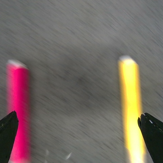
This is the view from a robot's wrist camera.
The side of the gripper that the pink pen seen at (18,102) is on is the left.
Measured along the approach axis, the fingertips are short of the pink pen seen at (18,102) by 126 millimeters.
